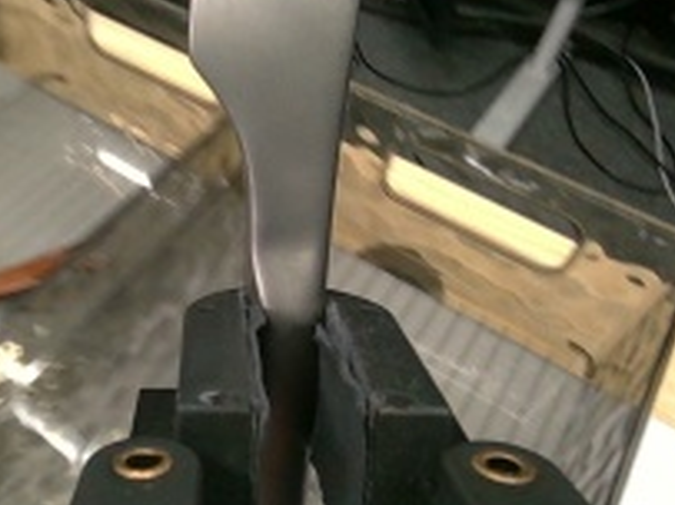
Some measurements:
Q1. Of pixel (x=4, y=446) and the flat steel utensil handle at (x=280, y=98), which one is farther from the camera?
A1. Pixel (x=4, y=446).

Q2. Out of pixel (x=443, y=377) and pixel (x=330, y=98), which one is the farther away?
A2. Pixel (x=443, y=377).

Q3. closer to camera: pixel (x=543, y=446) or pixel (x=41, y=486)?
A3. Pixel (x=41, y=486).

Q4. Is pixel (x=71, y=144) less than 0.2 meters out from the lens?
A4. No.

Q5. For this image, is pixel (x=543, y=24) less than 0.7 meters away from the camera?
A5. No.

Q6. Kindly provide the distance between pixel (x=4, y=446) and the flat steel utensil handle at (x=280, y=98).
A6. About 0.213 meters.

